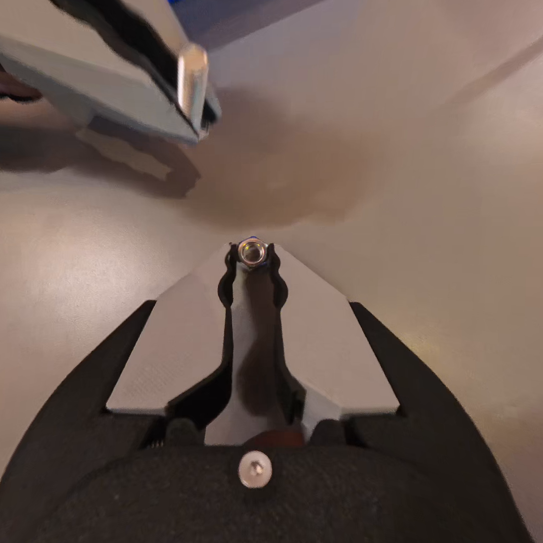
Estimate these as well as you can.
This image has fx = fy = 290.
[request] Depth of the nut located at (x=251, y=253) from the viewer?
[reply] around 15.0 centimetres
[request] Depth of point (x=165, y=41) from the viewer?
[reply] around 9.9 centimetres
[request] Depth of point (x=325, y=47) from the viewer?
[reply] around 19.5 centimetres
